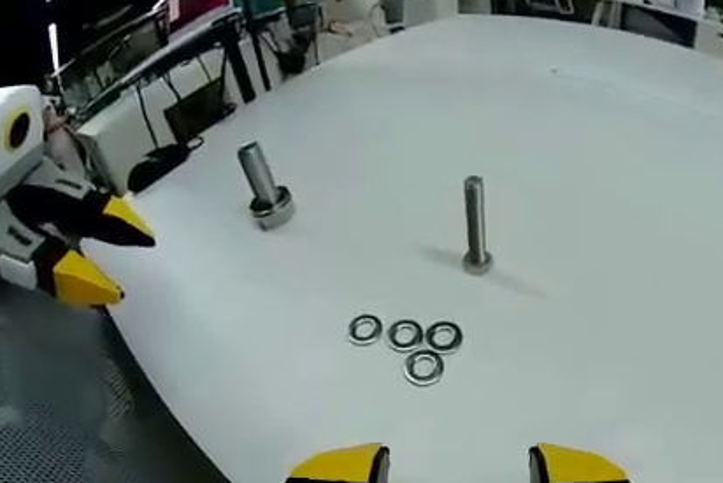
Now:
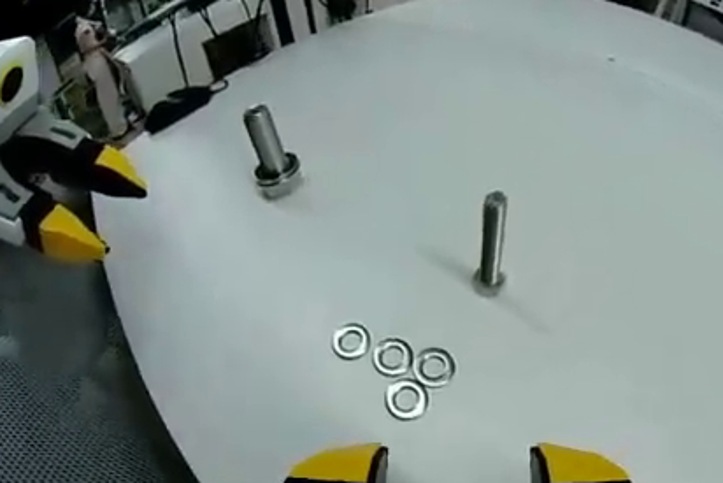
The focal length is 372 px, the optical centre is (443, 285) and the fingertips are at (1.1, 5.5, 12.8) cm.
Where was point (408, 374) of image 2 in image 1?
[420, 348]
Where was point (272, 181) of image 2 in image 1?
[267, 212]
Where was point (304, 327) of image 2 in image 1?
[317, 326]
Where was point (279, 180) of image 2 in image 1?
[274, 210]
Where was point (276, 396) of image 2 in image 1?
[298, 388]
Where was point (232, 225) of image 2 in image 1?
[234, 257]
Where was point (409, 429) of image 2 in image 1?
[424, 399]
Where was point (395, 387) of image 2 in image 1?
[410, 360]
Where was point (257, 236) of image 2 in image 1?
[257, 262]
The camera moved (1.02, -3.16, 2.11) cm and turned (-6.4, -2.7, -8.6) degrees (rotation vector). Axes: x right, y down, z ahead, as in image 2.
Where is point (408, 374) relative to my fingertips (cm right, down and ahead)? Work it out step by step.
In image 1: (420, 348)
Lens distortion: small
With the camera's turn undone = (420, 348) rotated by (6.4, 2.7, 8.6) degrees = (432, 303)
Disparity in y = 303 - 374 = -71 px
Pixels from centre = 303 - 285 = 18 px
Depth = (focal length * move down - pixels from centre * move ahead) / disparity = (372 * (-3.16) - 18 * 2.11) / (-71) = (-1175.52 - 37.98) / (-71) = -1213.5 / (-71) = 17.1 cm
Right of the camera = (x - centre x) * depth / focal length = (408 - 443) * 17.1 / 372 = -1.6 cm
Down from the camera = (y - centre y) * depth / focal length = (374 - 285) * 17.1 / 372 = 4.1 cm
Offset = (right, down, depth) - fingertips = (-1.6, 4.1, 17.1) - (1.1, 5.5, 12.8) = (-2.7, -1.4, 4.3) cm
Between the fingers? no
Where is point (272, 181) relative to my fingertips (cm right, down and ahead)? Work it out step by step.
In image 1: (267, 212)
Lens distortion: significant, but it mostly cancels in the depth
With the camera's turn undone = (267, 212) rotated by (6.4, 2.7, 8.6) degrees = (299, 145)
Disparity in y = 145 - 181 = -36 px
Pixels from centre = 145 - 285 = -140 px
Depth = (focal length * move down - pixels from centre * move ahead) / disparity = (372 * (-3.16) - (-140) * 2.11) / (-36) = (-1175.52 - (-295.4)) / (-36) = -880.12 / (-36) = 24.4 cm
Right of the camera: about -12.5 cm
Down from the camera: about -7.5 cm
Offset = (right, down, depth) - fingertips = (-12.5, -7.5, 24.4) - (1.1, 5.5, 12.8) = (-13.6, -13.0, 11.6) cm
Between the fingers? no
